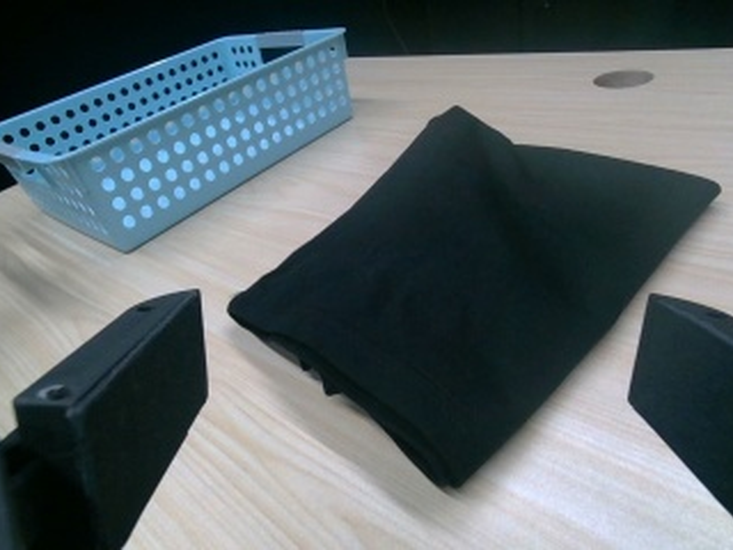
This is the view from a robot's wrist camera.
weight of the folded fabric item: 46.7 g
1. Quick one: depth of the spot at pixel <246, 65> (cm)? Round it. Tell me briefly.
Close to 60 centimeters.
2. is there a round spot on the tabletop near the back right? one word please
yes
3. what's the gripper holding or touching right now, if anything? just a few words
nothing, it's open and empty
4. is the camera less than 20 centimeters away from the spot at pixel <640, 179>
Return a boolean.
False
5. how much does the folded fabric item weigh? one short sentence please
it weighs 46.7 g.
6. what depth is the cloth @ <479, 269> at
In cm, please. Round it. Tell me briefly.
Maybe 24 centimeters.
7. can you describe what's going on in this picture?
a folded black cloth is lying on a light wood-grain table, with a light blue plastic basket full of round holes behind it to the left. two black gripper fingers reach in from the left and right edges, and the background is dark.
